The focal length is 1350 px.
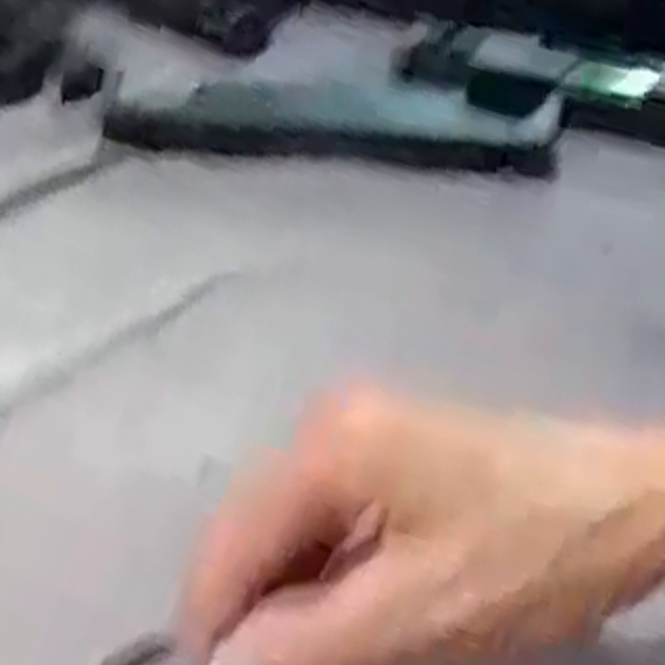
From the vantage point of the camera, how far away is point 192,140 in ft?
1.92

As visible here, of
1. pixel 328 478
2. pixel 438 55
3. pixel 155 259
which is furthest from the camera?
pixel 438 55

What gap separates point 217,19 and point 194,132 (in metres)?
0.10

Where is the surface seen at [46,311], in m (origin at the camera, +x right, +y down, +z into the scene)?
(-0.104, -0.008, 0.495)

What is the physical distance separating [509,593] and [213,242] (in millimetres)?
274

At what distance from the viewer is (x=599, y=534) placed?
291 millimetres

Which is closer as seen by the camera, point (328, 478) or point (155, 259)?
point (328, 478)

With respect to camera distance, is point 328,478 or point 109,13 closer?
point 328,478

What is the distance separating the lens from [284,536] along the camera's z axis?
315 mm

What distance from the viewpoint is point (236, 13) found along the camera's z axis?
0.65 meters

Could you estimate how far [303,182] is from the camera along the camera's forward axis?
0.56 meters

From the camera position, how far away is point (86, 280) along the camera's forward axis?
51.0cm

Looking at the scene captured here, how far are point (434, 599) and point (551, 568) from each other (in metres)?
0.03

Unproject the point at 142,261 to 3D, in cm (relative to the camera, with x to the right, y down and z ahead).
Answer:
(-7.3, -2.8, 52.1)

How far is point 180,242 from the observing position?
0.53 metres

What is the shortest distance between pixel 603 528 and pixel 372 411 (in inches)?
2.24

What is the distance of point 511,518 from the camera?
0.29 metres

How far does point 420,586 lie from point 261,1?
0.43 meters

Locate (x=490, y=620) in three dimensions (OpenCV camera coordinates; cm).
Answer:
(3.4, 6.2, 29.1)

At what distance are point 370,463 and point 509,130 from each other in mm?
287

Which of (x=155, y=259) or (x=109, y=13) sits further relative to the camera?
(x=109, y=13)

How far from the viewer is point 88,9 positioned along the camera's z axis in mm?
651

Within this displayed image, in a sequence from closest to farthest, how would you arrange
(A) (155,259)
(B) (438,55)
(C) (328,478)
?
(C) (328,478) < (A) (155,259) < (B) (438,55)
